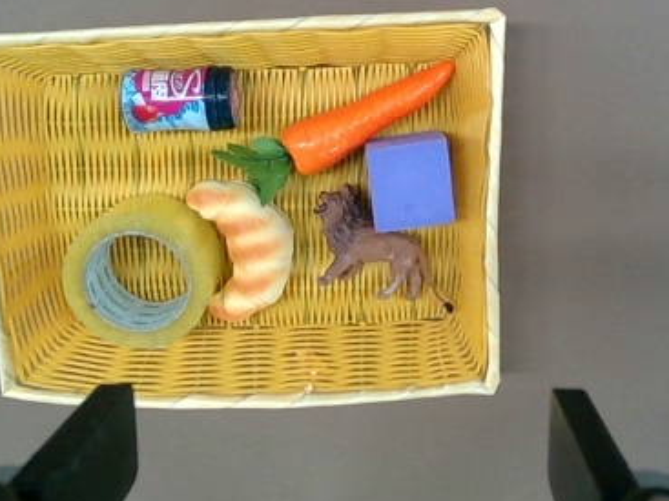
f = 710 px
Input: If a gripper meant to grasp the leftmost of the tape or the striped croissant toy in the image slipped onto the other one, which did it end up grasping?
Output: the striped croissant toy
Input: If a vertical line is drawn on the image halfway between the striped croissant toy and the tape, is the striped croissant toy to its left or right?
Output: right
